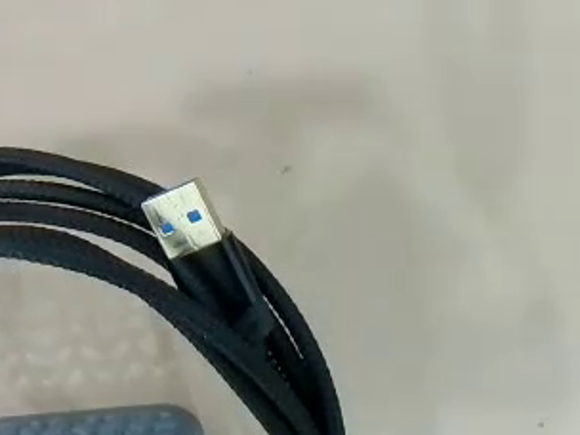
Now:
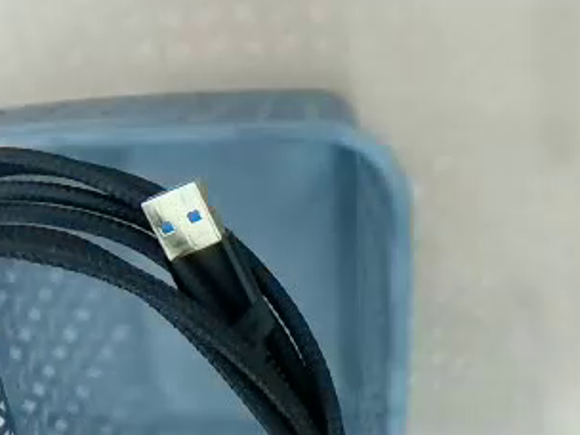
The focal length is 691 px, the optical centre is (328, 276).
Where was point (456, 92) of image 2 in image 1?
hidden
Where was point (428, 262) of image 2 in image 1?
out of view
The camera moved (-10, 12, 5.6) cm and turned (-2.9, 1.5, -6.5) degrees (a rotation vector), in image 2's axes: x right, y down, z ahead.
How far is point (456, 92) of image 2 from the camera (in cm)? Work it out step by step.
Same point in image 1: hidden, so can't triangulate
Depth ≈ 30.2 cm
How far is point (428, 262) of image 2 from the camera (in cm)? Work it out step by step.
Same point in image 1: out of view, so can't triangulate
Depth ≈ 33.6 cm
